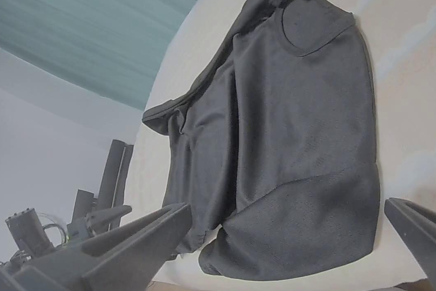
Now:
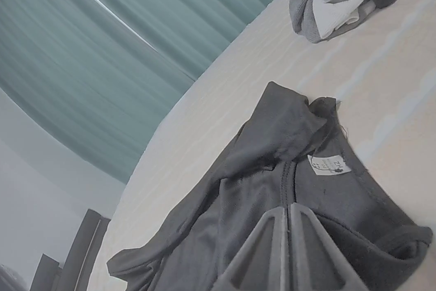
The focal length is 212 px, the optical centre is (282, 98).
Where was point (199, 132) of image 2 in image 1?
[211, 27]
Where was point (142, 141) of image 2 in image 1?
[154, 67]
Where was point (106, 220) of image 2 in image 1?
[130, 146]
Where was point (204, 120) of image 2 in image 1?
[213, 18]
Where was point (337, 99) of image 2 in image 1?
out of view
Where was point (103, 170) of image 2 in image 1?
[121, 103]
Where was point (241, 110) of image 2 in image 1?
out of view
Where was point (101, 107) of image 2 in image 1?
[110, 42]
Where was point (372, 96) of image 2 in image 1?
out of view
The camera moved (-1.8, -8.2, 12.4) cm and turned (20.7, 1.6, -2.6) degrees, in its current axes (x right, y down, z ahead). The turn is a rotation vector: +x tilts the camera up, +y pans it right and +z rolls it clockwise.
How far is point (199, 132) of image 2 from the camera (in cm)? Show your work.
Match in image 1: (211, 27)
Lens distortion: too large to triangulate
Estimated depth ≈ 50.8 cm
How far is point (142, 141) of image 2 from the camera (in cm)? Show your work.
Match in image 1: (154, 67)
Lens distortion: too large to triangulate
Estimated depth ≈ 177.8 cm
